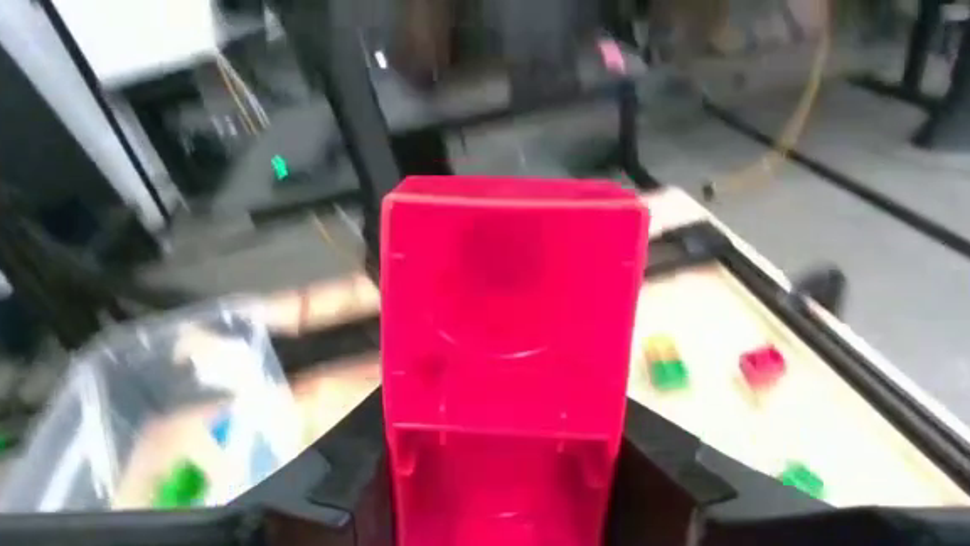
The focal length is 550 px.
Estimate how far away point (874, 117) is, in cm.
272.4
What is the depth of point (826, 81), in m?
3.204
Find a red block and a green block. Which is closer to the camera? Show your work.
Red block: at (512, 253), depth: about 7.0 cm
Green block: at (671, 369), depth: about 52.8 cm
Depths: 7.0 < 52.8
Answer: red block
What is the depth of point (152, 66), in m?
2.760
